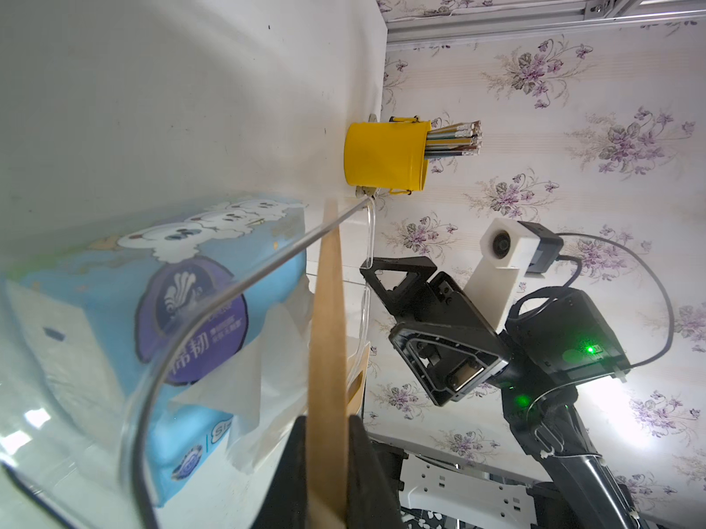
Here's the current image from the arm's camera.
**Question:** How much distance separates the camera from the spot at pixel x=375, y=49 in cm?
**Answer:** About 52.9cm.

**Question:** distance from camera to the spot at pixel x=518, y=202 in cm?
**Answer:** It's about 70.7cm away.

**Question:** Of the spot at pixel x=144, y=102 and the spot at pixel x=615, y=317, which is a longer way from the camera?
**Answer:** The spot at pixel x=615, y=317, it's more distant.

**Question:** Which is closer: the spot at pixel x=606, y=243, the spot at pixel x=40, y=172?
**Answer:** The spot at pixel x=40, y=172 is closer to the camera.

**Question:** Straight-line distance, the spot at pixel x=375, y=49 to the spot at pixel x=518, y=202 in cm?
**Answer:** I'd say 44.2cm.

**Question:** What depth does the camera see the spot at pixel x=409, y=237 at in cm?
**Answer:** Estimated at 78.7cm.

